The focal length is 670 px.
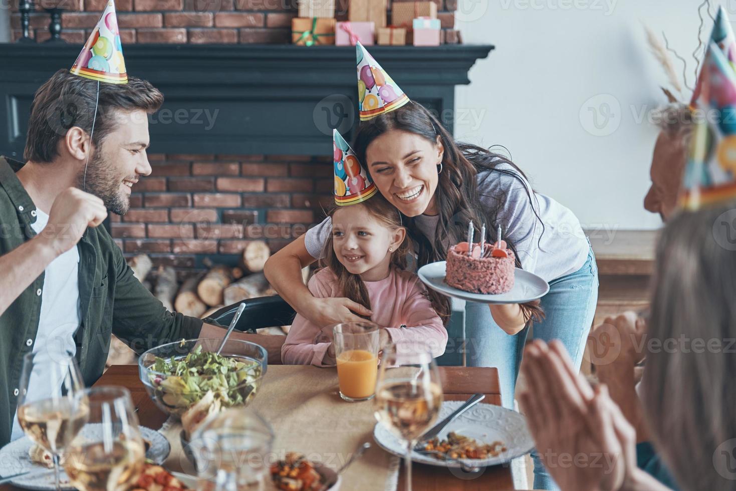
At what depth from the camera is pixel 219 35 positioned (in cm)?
329

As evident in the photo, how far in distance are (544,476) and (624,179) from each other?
2057mm

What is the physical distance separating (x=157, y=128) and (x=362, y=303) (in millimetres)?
1808

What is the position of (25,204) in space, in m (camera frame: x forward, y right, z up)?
(1.65, -0.84, 0.10)

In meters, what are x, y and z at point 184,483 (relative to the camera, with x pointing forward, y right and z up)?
(0.98, -0.27, -0.35)

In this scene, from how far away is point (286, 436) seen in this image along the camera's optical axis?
121 cm

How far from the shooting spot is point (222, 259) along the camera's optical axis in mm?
3578

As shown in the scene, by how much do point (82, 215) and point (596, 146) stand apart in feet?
9.34

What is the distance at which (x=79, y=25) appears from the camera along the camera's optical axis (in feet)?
10.9

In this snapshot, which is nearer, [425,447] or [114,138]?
[425,447]

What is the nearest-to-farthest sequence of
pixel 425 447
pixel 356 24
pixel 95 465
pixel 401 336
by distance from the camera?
pixel 95 465 < pixel 425 447 < pixel 401 336 < pixel 356 24

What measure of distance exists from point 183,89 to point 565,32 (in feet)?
6.31

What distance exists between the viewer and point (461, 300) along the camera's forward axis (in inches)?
108

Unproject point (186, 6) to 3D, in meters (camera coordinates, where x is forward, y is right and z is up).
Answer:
(3.29, -0.89, 1.17)

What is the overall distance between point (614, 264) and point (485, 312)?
1376mm

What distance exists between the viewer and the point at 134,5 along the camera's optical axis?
3291mm

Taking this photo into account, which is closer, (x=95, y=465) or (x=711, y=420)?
(x=711, y=420)

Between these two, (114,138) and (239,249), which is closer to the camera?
(114,138)

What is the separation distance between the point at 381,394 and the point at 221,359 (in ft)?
1.63

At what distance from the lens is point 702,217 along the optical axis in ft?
2.06

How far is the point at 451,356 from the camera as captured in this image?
2.79 metres

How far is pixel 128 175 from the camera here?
1.91 meters

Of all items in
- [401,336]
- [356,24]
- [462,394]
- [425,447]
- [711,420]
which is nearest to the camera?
[711,420]
